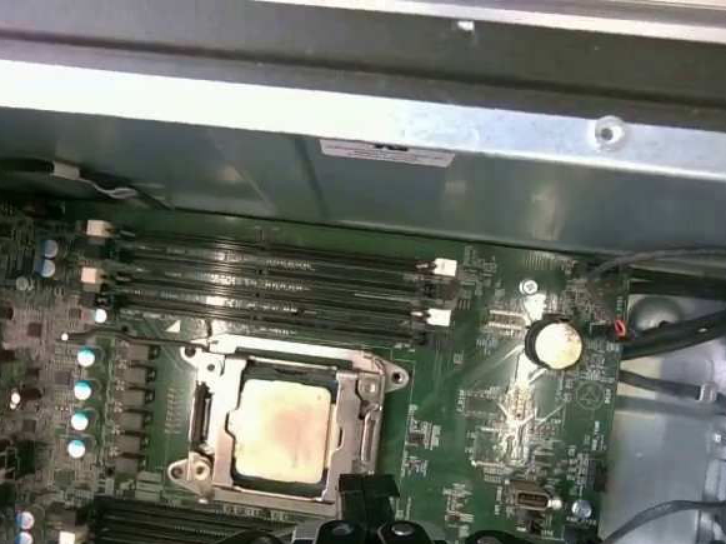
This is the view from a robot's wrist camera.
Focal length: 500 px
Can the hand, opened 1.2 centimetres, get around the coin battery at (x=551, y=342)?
No
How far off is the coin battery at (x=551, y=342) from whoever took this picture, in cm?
About 21.4 centimetres
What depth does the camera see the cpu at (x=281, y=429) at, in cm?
About 21.8 centimetres
